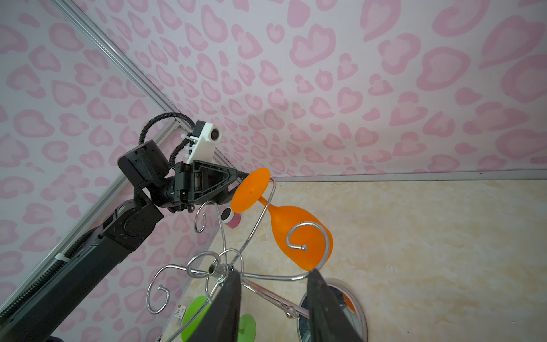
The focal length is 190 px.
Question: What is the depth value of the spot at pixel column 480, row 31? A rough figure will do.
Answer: It's 277 mm away.

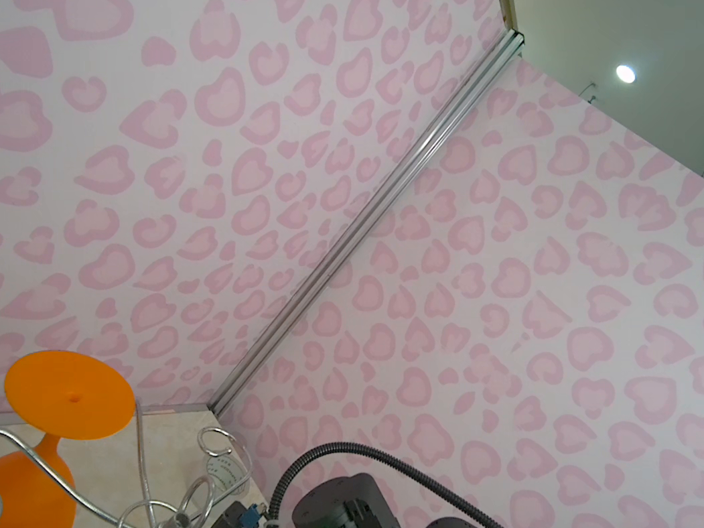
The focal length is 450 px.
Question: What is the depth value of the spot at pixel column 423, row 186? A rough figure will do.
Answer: It's 926 mm away.

